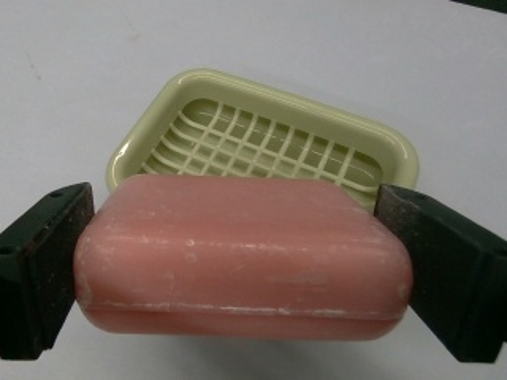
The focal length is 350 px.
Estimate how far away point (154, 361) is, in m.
0.145
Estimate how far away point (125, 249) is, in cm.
7.1
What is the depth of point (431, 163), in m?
0.176
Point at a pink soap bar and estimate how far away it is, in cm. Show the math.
Location: (257, 257)
Edge pixels: (76, 252), (409, 263)
Size in pixels = √((409 - 76)² + (263 - 252)²) = 333 px
Physical size ≈ 7.0 cm
Distance = focal length · physical size / size in pixels = 350 · 7.0 / 333 = 7.4 cm
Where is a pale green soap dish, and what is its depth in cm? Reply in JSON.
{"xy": [222, 125], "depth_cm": 18.1}
